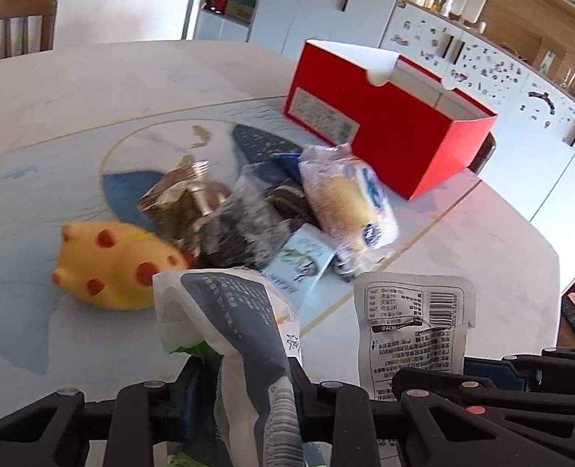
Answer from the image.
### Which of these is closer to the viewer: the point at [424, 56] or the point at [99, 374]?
the point at [99, 374]

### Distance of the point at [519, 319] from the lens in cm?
33.7 centimeters

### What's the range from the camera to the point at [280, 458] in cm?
8.8 centimeters

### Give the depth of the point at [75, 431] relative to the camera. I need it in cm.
7.1 centimeters

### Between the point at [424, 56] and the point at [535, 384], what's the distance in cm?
219.3 centimeters

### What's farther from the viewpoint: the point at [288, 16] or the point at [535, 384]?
the point at [288, 16]

